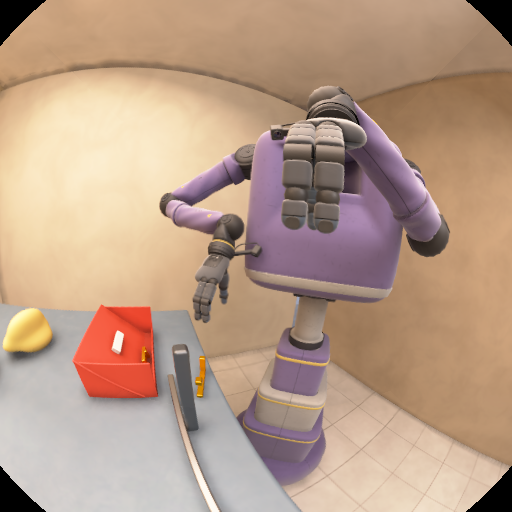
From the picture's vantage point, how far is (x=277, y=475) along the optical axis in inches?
20.06

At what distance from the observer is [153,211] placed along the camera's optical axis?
4.161ft

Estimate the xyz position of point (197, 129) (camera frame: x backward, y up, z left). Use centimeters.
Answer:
(-127.9, 97.6, 45.1)

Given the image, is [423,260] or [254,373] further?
[254,373]

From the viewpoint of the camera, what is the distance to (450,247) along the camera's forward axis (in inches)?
32.91

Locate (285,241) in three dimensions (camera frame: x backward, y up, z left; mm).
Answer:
(-465, 34, -69)

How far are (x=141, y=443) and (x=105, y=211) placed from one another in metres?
1.394

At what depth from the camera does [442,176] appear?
835 millimetres

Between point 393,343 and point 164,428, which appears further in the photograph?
point 393,343

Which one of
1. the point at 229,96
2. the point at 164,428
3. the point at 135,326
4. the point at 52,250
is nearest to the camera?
the point at 164,428

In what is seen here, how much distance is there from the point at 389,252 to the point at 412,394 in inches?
57.66

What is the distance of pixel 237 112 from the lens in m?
1.383

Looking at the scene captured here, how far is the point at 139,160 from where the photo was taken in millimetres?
1142

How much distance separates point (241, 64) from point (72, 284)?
2173mm

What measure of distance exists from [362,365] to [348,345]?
0.239 meters

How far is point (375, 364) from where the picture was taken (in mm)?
1280

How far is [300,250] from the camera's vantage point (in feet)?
1.497

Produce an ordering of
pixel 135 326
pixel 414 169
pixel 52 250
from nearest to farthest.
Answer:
pixel 414 169 → pixel 135 326 → pixel 52 250

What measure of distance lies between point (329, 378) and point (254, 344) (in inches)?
32.13

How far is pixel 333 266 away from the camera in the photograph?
1.434 ft

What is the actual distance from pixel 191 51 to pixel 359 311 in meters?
2.529

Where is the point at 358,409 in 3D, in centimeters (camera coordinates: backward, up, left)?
(-106.2, -117.3, -78.3)

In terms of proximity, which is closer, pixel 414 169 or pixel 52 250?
pixel 414 169
